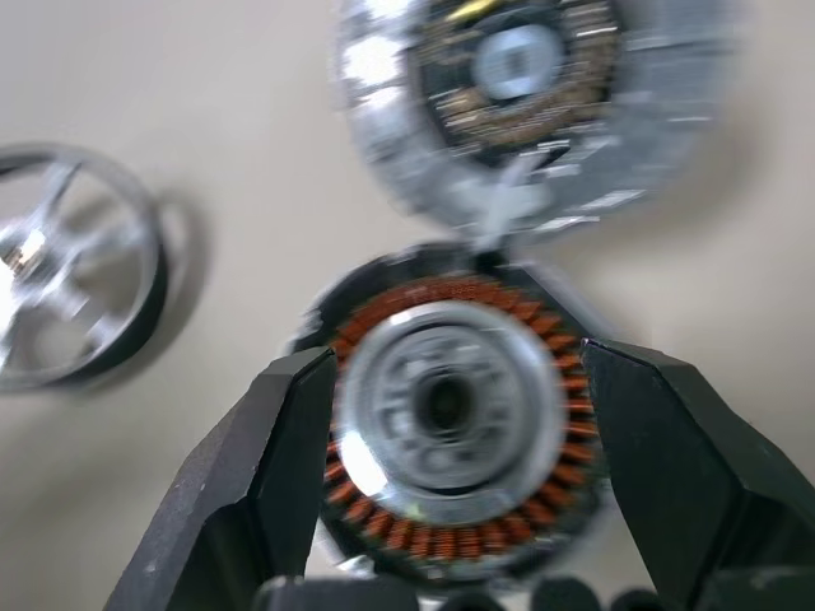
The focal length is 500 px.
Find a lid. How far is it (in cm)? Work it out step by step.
Location: (527, 117)
Opposite edges: (352, 124), (703, 124)
Span in pixels = 703 - 352 = 351 px
Actual span ≈ 9.1 cm
Depth = focal length * actual span / span in pixels = 500 * 9.1 / 351 = 13.0 cm
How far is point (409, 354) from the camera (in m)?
0.145
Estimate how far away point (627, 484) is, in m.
0.086
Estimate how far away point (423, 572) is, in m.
0.126
